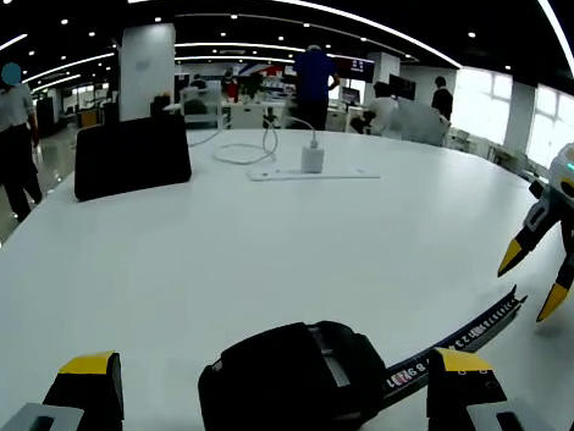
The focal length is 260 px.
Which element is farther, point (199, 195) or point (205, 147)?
point (205, 147)

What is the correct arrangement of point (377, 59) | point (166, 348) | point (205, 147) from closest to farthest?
point (166, 348) < point (205, 147) < point (377, 59)

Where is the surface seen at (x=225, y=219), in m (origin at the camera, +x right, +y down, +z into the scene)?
(-0.081, 0.005, 0.338)

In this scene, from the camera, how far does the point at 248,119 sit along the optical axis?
10.672ft

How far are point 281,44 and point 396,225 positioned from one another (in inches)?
249.60

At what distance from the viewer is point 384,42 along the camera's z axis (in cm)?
443.4

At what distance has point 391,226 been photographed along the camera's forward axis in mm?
355

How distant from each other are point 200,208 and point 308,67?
323.0cm

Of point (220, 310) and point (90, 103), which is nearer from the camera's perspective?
point (220, 310)

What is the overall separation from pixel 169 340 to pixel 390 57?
6974 millimetres

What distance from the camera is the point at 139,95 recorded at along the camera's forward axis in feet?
13.31

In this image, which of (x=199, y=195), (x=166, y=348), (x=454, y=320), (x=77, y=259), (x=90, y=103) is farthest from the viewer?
(x=90, y=103)

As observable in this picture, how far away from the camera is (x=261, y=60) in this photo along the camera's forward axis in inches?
211.31

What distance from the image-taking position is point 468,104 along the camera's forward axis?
4301 mm

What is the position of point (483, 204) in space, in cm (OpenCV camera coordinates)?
(48.0, -3.4, 50.8)

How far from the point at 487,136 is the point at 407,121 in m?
4.02

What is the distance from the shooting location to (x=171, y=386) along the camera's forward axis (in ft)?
0.43

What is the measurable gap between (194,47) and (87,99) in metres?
2.75

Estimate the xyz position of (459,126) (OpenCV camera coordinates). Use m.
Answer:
(3.774, -2.008, 4.570)

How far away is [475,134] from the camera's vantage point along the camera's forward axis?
4.21 meters

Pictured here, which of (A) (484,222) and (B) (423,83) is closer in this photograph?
(A) (484,222)

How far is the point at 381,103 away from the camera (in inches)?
101.16

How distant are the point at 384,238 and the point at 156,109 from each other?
16.564 ft
